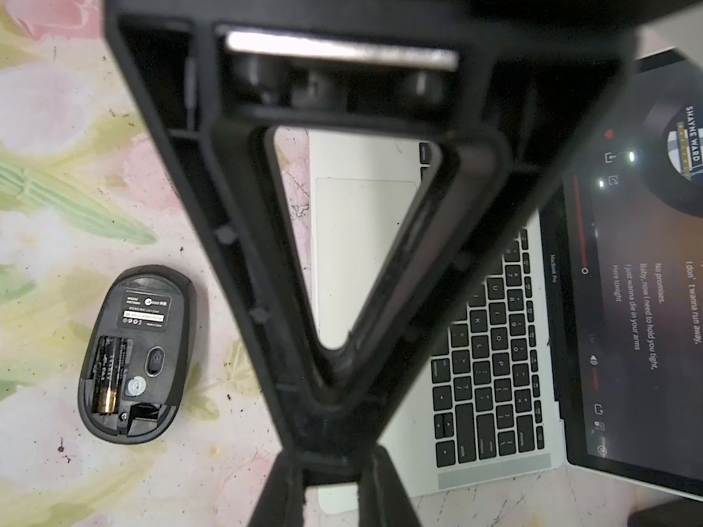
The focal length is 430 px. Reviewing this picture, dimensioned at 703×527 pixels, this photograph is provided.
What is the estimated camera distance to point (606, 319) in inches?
14.14

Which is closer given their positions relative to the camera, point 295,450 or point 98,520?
point 295,450

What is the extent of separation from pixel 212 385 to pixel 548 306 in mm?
285

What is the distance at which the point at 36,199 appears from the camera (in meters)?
0.262

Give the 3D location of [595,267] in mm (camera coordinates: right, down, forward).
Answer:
(198, 1, 363)

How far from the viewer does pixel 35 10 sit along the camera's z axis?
0.264 m

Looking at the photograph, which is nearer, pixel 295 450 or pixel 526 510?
pixel 295 450

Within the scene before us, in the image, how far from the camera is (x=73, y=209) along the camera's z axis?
0.270 metres

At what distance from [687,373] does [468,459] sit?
0.165 m

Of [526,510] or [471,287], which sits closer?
[471,287]

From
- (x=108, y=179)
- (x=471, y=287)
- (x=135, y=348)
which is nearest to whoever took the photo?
(x=471, y=287)

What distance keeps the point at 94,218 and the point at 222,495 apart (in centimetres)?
19.3

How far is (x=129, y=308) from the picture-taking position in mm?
257

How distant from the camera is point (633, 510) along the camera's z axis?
417mm

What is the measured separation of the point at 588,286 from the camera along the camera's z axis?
36.7 cm

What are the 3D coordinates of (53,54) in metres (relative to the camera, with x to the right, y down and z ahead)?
(-0.201, -0.132, 0.267)

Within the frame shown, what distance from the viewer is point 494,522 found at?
0.367m

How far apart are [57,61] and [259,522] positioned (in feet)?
1.031

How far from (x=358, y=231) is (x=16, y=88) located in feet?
0.814

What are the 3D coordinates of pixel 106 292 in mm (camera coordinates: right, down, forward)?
(-151, 16, 258)

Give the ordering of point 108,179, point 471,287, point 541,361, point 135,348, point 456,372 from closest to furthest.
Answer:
point 471,287
point 135,348
point 108,179
point 456,372
point 541,361

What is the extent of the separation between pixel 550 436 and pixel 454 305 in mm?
363

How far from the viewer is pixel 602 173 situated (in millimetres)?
357
